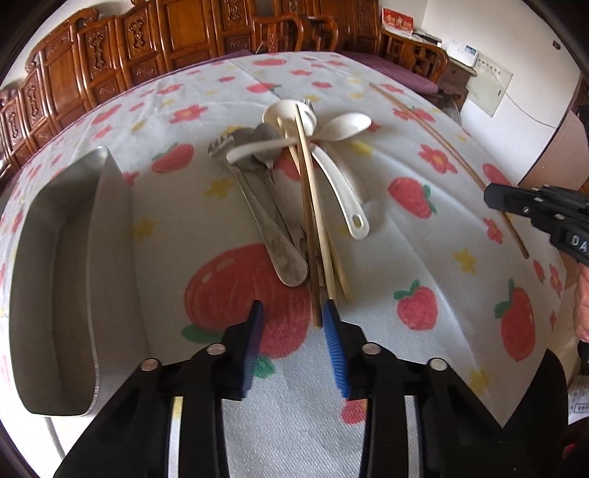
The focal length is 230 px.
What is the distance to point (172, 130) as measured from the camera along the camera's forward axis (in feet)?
0.738

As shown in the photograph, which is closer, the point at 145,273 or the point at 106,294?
the point at 106,294

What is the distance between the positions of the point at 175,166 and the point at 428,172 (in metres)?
0.265

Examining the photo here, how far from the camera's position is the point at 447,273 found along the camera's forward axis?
149 mm

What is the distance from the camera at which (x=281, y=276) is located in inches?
5.52

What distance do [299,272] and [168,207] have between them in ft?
0.394

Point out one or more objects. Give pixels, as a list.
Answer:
- metal tray [74,276]

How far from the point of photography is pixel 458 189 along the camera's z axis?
199 millimetres

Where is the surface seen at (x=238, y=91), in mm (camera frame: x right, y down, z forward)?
(-86, -245, 280)

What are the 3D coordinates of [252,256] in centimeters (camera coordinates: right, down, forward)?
(-2.8, 0.4, 14.8)

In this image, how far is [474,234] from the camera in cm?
17.0

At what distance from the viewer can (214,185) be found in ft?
0.583

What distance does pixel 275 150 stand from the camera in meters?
0.187

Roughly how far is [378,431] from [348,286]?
10.4 cm

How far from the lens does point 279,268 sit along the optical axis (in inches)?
5.60

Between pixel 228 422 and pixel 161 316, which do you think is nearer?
pixel 228 422

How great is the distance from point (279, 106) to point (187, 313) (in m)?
0.218

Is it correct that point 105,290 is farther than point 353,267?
No
